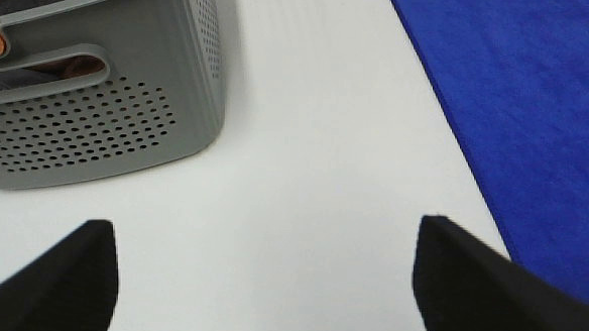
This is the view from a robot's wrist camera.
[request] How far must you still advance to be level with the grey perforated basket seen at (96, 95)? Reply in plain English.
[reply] The forward offset of the grey perforated basket seen at (96, 95) from the gripper's fingertips along the approach axis is 24.8 centimetres.
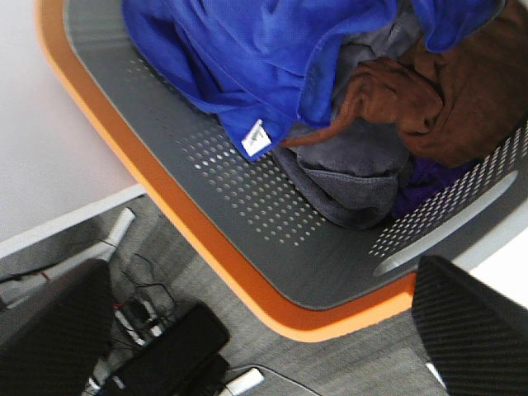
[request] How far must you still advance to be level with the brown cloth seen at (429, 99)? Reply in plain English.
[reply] The forward offset of the brown cloth seen at (429, 99) from the gripper's fingertips along the approach axis is 23.4 centimetres.
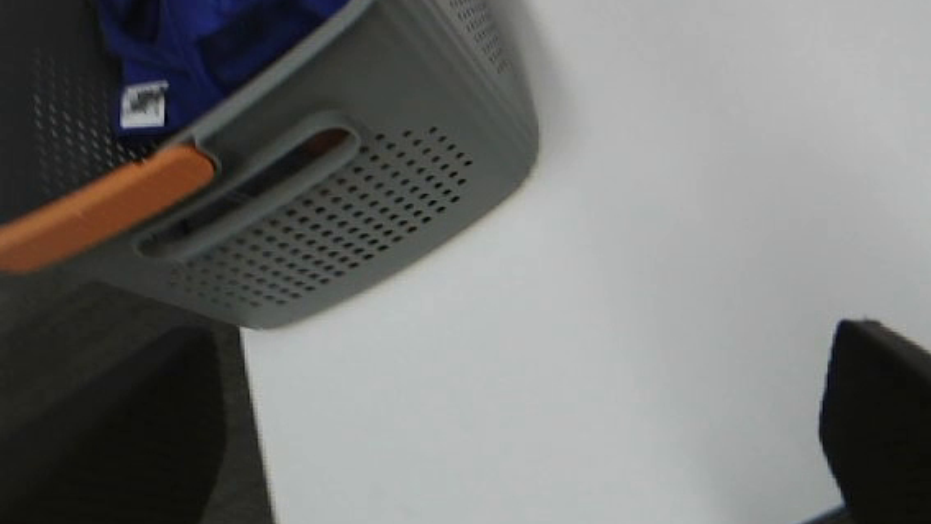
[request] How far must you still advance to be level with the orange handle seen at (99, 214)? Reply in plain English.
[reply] The forward offset of the orange handle seen at (99, 214) from the gripper's fingertips along the approach axis is 21.7 centimetres.
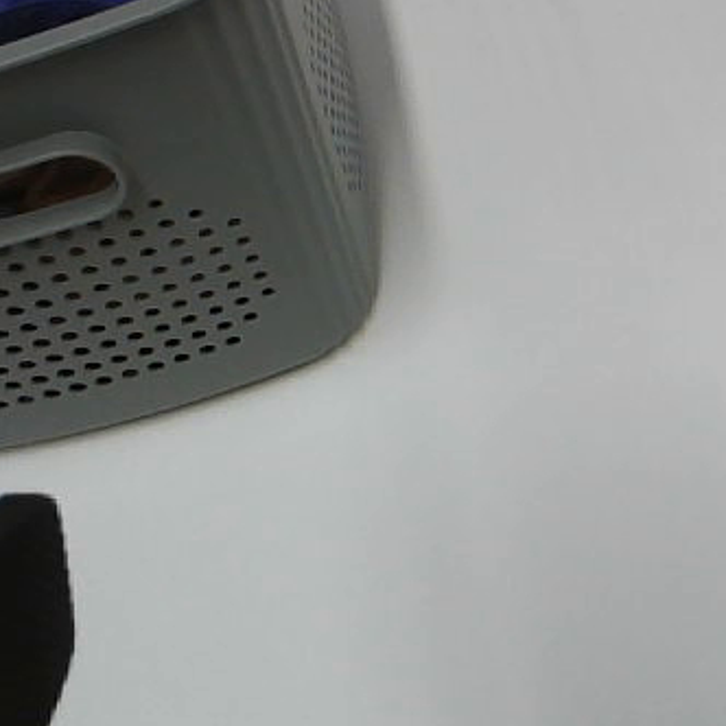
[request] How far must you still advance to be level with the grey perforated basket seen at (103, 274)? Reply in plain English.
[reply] The forward offset of the grey perforated basket seen at (103, 274) from the gripper's fingertips along the approach axis is 25.2 centimetres.
